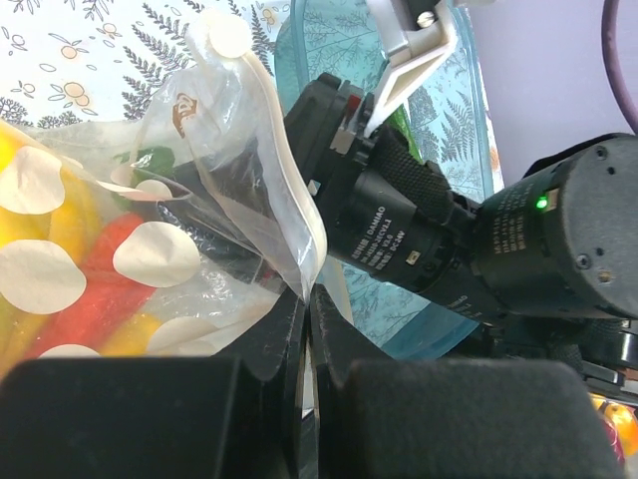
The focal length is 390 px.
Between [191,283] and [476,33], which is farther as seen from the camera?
[476,33]

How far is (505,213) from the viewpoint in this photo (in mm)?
146

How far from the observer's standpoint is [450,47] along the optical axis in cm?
14.4

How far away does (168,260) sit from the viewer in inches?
8.45

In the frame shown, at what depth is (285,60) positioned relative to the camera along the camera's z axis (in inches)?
13.08

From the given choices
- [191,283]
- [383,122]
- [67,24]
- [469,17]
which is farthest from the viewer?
[469,17]

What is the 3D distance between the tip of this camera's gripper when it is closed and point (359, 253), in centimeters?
4.4

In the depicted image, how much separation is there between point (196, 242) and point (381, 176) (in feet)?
0.349

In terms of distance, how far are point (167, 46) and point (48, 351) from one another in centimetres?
22.6

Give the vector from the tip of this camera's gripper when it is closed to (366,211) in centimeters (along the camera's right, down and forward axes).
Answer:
(2.6, -3.2, 2.3)

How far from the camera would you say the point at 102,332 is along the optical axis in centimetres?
21.2

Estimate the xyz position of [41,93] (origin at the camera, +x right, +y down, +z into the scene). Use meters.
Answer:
(-0.170, -0.094, 0.243)

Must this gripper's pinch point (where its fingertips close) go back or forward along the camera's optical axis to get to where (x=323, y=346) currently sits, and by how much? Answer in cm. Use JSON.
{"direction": "back", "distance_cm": 6.5}

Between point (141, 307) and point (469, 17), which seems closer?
point (141, 307)

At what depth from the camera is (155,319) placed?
217 mm

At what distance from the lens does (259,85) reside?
0.139 m

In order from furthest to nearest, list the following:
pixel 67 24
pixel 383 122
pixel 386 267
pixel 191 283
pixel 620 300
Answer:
pixel 67 24, pixel 191 283, pixel 386 267, pixel 383 122, pixel 620 300

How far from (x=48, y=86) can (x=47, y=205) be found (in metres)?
0.090

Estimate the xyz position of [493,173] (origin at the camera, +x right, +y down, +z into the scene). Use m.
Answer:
(0.286, -0.109, 0.607)

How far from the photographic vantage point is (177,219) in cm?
21.4

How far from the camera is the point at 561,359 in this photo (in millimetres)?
190

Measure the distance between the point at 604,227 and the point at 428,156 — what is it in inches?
15.85

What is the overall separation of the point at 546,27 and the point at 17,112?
25.10 inches

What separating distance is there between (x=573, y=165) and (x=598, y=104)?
1.839 feet

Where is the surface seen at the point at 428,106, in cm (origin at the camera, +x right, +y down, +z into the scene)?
(15.0, -17.5, 49.8)

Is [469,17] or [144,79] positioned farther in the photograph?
[469,17]

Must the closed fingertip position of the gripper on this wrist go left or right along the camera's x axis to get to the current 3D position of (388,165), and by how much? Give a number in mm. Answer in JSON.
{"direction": "right", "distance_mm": 35}
